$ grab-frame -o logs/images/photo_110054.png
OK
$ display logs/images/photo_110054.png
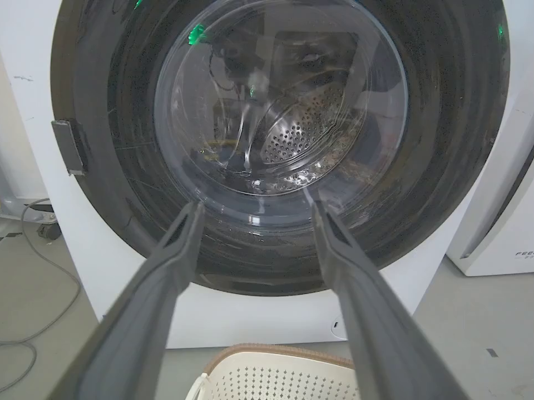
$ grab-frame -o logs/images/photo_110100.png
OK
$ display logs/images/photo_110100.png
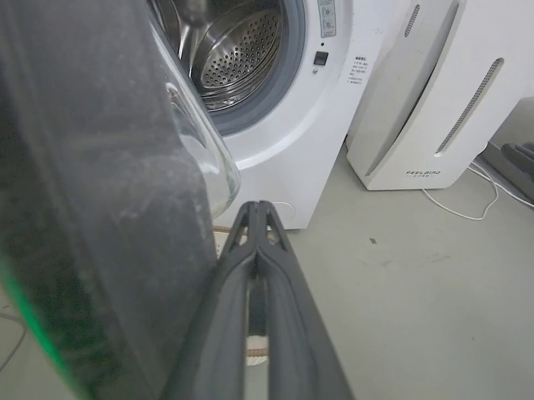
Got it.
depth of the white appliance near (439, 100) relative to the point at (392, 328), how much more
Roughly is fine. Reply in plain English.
Something like 4in.

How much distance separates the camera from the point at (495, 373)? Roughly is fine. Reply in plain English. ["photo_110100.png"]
I'd estimate 23in.

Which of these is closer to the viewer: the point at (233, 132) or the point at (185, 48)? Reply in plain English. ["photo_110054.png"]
The point at (185, 48) is nearer.

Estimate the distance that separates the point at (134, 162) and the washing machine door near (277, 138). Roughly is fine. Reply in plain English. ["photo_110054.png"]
About 7in, straight-line.

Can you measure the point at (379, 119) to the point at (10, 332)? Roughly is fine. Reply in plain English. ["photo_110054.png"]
About 34in apart.

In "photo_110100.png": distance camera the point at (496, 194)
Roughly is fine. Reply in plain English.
Close to 43in.

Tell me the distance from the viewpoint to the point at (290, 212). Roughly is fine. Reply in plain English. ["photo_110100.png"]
28in, roughly.

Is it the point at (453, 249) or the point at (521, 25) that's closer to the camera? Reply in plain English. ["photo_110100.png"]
Going with the point at (521, 25).

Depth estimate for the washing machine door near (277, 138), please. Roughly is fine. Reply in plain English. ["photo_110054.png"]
I'd say 15in.

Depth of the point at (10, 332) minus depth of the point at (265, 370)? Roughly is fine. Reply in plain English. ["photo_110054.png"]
by 5in

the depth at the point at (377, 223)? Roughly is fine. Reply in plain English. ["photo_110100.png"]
Maybe 35in.

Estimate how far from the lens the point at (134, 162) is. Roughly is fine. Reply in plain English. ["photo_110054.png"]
13in from the camera.

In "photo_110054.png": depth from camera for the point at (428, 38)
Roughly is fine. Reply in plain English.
Looks like 11in.

